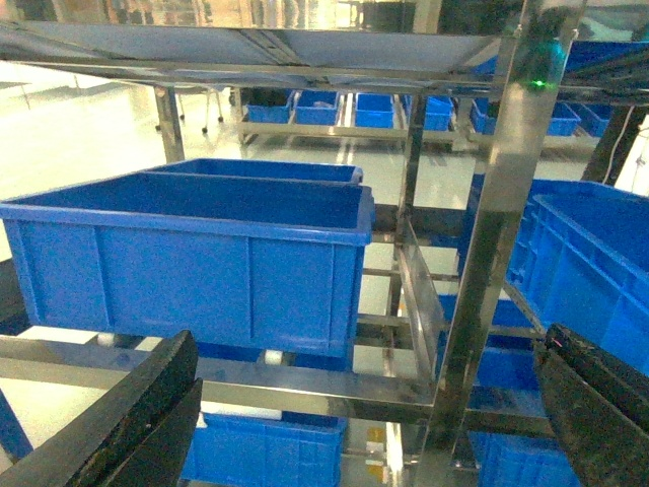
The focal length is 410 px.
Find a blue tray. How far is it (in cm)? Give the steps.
Position in the image: (332, 172)
Edges: (170, 164), (362, 175)
Size in the image = sqrt((362 - 170)^2 + (175 - 164)^2) = 192 px
Physical size ≈ 47.0 cm
Depth = focal length * physical size / size in the image = 410 * 47.0 / 192 = 100.4 cm
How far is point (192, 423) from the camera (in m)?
0.105
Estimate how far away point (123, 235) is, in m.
0.489
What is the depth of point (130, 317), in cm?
53.0
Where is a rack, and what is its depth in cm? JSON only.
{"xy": [256, 43], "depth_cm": 39.1}
